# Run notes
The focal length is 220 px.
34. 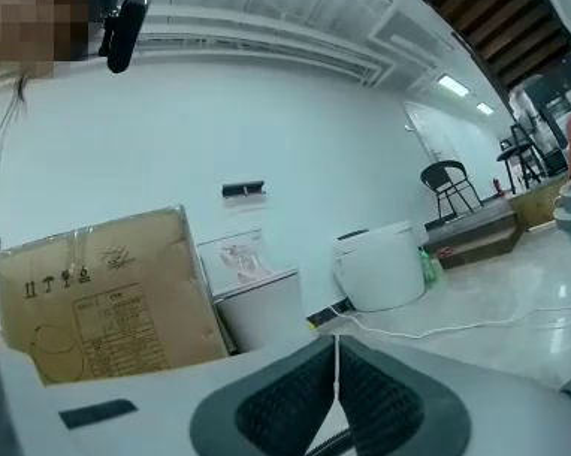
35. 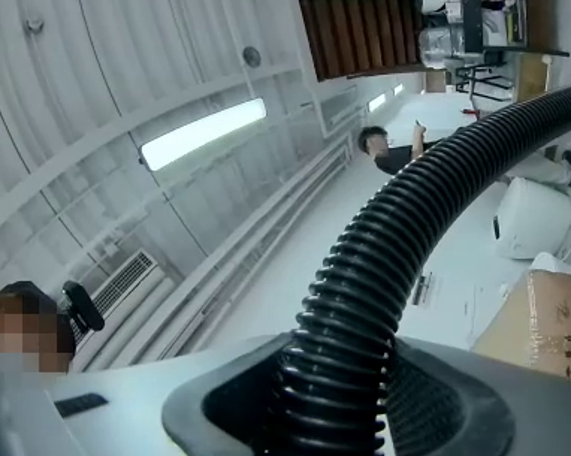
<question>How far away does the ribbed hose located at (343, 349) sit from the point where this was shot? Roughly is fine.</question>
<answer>8 centimetres</answer>
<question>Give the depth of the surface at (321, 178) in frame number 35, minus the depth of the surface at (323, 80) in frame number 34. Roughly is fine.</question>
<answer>56 centimetres</answer>
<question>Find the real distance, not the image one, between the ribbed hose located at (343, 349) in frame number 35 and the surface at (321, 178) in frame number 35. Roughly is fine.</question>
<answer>307 centimetres</answer>
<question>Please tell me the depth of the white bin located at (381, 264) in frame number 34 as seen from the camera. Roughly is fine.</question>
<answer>118 centimetres</answer>
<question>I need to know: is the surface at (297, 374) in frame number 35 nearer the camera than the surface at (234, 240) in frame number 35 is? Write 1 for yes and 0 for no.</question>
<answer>1</answer>
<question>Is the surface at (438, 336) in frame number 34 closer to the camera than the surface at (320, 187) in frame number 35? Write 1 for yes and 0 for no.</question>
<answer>1</answer>
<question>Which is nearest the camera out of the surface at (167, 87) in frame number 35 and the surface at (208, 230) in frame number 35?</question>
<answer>the surface at (167, 87) in frame number 35</answer>
